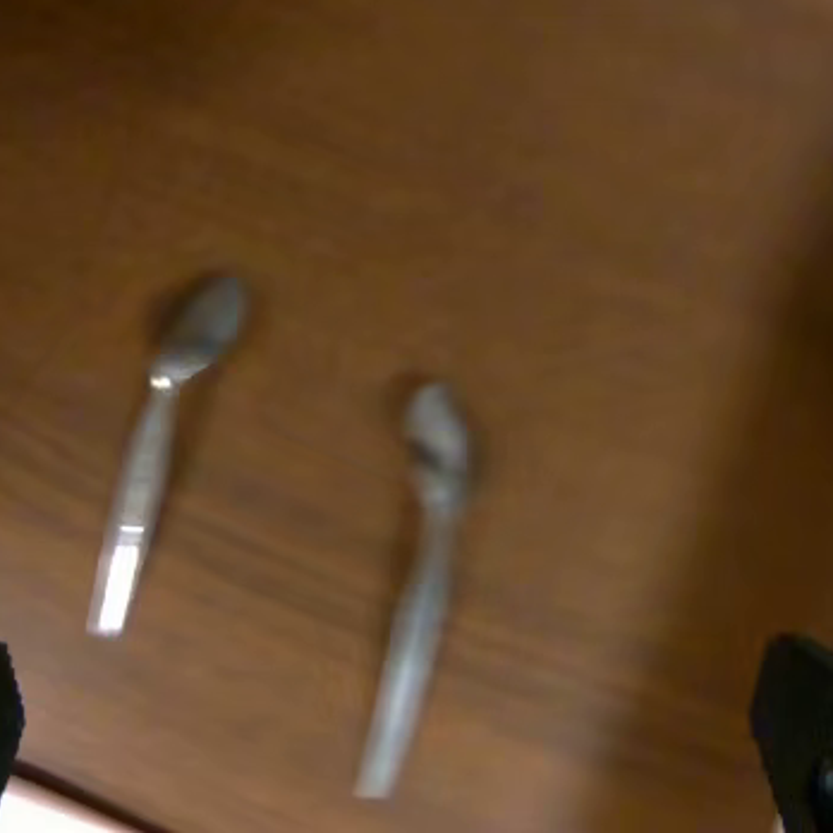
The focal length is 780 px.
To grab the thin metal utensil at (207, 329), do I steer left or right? left
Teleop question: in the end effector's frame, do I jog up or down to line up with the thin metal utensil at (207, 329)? down
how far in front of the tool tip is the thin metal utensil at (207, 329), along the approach 18.5 centimeters
